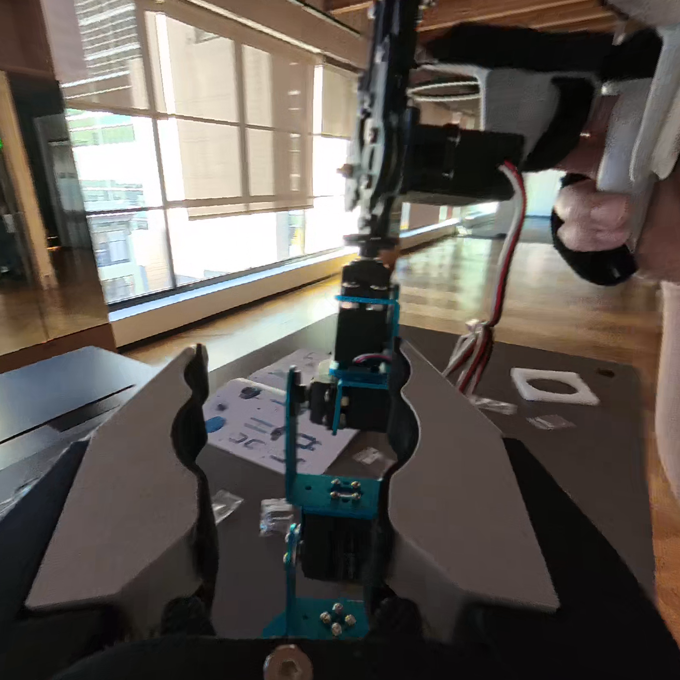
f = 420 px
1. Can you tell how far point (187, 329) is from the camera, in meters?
About 4.314m.
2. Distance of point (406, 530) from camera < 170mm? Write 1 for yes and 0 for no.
1
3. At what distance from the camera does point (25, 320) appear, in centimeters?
About 255.4cm.
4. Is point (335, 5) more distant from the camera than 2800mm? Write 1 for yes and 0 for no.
1
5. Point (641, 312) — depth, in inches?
About 203.2in.
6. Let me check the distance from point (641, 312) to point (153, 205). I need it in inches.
About 213.4in.
